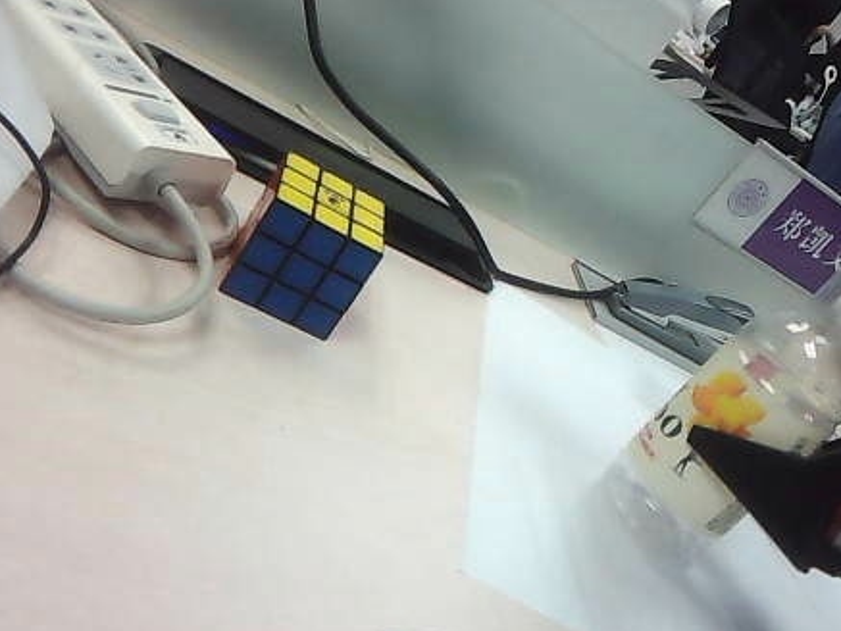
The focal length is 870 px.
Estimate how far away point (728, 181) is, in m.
0.751
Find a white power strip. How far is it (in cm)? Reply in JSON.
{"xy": [127, 129], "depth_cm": 39.4}
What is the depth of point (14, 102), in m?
0.353
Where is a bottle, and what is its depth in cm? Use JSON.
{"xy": [782, 379], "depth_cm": 44.0}
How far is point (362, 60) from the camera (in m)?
0.651
